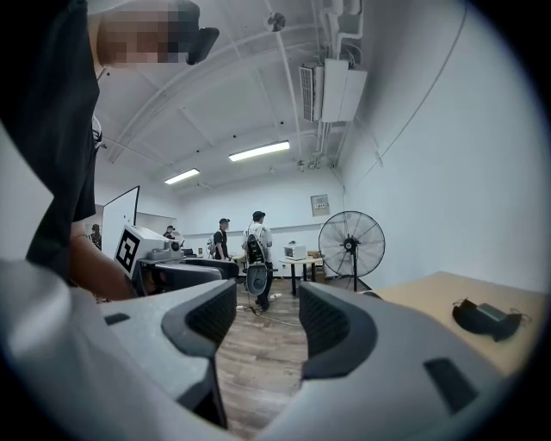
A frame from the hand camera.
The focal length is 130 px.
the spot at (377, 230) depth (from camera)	1.16 m
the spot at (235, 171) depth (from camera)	3.94 m
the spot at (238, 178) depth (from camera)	4.07 m
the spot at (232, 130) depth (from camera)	2.47 m
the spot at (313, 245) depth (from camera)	3.50 m
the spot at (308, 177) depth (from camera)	3.66 m
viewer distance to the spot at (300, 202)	3.64 m
